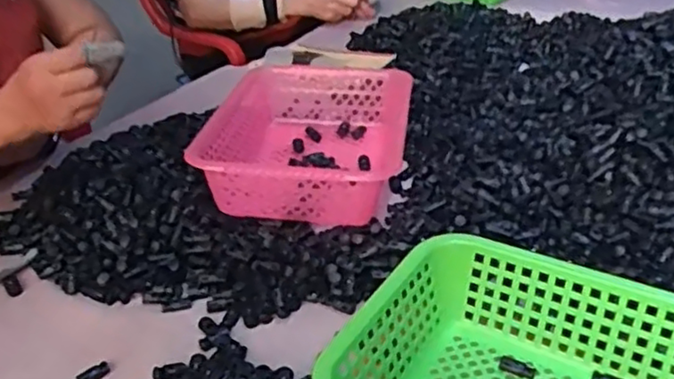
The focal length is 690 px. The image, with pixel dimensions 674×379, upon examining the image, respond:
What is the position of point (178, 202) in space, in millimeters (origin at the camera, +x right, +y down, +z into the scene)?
(-166, 14, 719)

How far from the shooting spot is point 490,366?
560 mm

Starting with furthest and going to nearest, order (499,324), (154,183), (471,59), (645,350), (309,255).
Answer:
(471,59) → (154,183) → (309,255) → (499,324) → (645,350)

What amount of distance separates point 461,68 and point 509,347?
652mm

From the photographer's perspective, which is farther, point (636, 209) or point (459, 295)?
point (636, 209)

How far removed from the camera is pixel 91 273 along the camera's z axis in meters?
0.647

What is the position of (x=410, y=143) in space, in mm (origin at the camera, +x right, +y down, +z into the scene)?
(93, -59, 892)

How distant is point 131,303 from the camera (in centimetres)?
63.1

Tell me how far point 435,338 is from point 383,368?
0.085 meters

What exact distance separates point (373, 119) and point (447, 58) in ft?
0.963

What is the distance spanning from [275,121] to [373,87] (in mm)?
138

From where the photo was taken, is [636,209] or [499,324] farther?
[636,209]

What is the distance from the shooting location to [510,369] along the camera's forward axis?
1.819 ft

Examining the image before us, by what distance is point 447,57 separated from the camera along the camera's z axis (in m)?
1.166

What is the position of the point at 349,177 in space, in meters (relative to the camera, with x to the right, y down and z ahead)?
(0.011, -0.012, 0.673)

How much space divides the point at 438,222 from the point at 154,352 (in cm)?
29.7

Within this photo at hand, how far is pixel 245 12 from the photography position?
1.412 meters

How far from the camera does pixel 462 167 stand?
2.579 ft

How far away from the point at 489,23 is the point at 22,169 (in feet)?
2.749

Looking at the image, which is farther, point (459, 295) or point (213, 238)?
point (213, 238)

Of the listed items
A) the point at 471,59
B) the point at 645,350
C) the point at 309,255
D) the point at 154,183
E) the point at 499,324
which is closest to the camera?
the point at 645,350

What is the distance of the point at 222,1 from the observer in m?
1.389

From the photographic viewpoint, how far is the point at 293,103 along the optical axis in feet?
3.092
